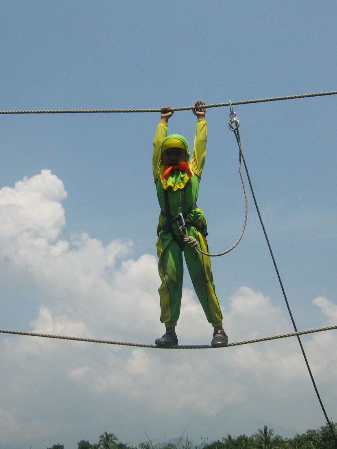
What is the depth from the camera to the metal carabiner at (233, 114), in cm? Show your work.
Edges: (231, 101), (231, 131)
Physical size across the view ≈ 31.0 cm
Size in pixels = 131 − 101 = 30 px
Focal length ≈ 560 px
Depth = focal length × physical size ÷ size in pixels = 560 × 31.0 ÷ 30 = 578.7 cm
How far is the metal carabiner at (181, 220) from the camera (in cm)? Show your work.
Edges: (179, 212), (182, 226)
Physical size across the view ≈ 13.9 cm
Size in pixels = √((182 − 179)² + (226 − 212)²) = 14 px
Depth = focal length × physical size ÷ size in pixels = 560 × 13.9 ÷ 14 = 556.0 cm
